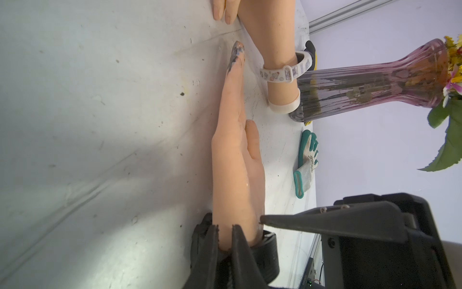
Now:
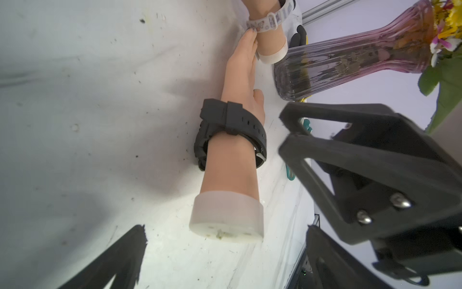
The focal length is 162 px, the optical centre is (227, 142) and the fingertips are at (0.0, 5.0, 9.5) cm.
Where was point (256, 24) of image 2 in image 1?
[270, 74]
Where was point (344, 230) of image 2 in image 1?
out of view
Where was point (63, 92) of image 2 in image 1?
[125, 190]
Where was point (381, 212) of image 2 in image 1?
out of view
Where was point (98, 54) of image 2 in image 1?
[150, 142]
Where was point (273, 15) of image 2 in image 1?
[290, 68]
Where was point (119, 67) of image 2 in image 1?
[166, 147]
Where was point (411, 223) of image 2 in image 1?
out of view
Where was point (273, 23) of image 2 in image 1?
[289, 76]
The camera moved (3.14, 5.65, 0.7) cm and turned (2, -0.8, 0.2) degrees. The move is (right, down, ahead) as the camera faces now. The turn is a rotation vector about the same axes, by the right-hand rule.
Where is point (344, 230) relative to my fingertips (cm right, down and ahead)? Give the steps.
In image 1: out of view, so can't triangulate
Estimated depth ≈ 10.9 cm
Right of the camera ≈ 7.9 cm
Down from the camera ≈ 5.6 cm
From the fingertips = (right, down, depth) − fingertips = (7.9, 5.6, 10.9) − (0.0, 5.0, 9.5) = (7.9, 0.6, 1.4) cm
Between the fingers? no
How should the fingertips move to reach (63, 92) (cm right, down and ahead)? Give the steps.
In image 1: (125, 190)
Lens distortion: small
Without the rotation = (125, 190) rotated by (-2, 0.8, -0.2) degrees = (127, 196)
Parallax in y = 196 − 92 = 104 px
Pixels from centre = 196 − 142 = 54 px
Depth = (focal length × move down − pixels from centre × move ahead) / parallax = (162 × 5.65 − 54 × 0.7) / 104 = (915.3 − 37.8) / 104 = 877.5 / 104 = 8.4 cm
Right of the camera ≈ -8.5 cm
Down from the camera ≈ -2.4 cm
From the fingertips = (right, down, depth) − fingertips = (-8.5, -2.4, 8.4) − (0.0, 5.0, 9.5) = (-8.5, -7.4, -1.1) cm
Between the fingers? no
